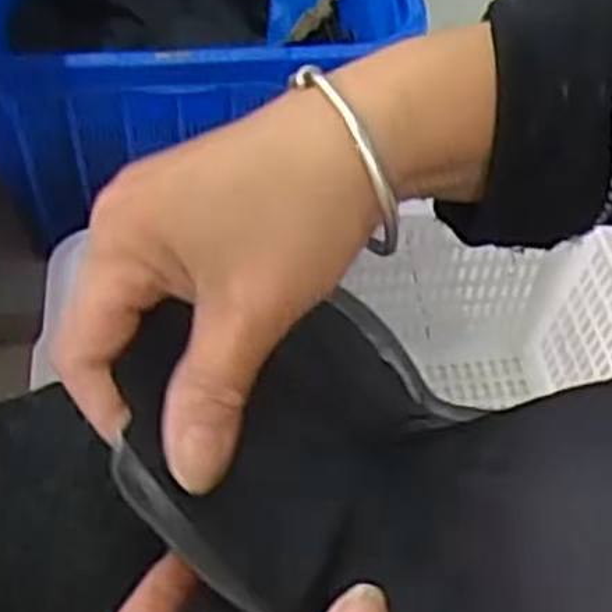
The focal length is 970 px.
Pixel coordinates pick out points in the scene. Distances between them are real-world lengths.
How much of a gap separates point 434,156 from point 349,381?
103mm

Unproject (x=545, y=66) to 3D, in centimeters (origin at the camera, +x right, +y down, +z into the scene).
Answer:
(7.0, -7.0, 27.7)

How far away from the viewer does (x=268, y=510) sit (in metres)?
0.298

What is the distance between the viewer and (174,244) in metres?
0.278

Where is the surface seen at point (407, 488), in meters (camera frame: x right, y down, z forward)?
(0.032, 0.057, 0.312)

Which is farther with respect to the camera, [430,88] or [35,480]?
[35,480]

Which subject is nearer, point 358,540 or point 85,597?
point 358,540

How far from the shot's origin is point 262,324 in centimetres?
28.7

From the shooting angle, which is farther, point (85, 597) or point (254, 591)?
point (85, 597)

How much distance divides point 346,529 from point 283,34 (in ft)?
3.436

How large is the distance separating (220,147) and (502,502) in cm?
13.4

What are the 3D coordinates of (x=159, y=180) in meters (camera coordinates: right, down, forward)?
(-0.042, -0.036, 0.280)

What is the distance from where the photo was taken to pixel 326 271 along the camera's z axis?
0.285 meters

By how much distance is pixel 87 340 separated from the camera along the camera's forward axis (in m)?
0.288

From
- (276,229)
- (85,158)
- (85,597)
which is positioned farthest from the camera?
(85,158)

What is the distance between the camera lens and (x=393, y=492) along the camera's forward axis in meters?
0.311

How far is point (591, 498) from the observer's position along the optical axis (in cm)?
28.0

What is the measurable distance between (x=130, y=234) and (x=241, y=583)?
0.342ft

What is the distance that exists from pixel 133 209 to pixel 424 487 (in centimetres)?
12.5

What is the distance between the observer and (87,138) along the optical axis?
1.009 m

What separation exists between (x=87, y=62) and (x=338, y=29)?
479 mm

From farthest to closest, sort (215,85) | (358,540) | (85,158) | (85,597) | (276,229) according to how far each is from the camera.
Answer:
(85,158)
(215,85)
(85,597)
(358,540)
(276,229)

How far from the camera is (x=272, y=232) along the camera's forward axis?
0.905 feet
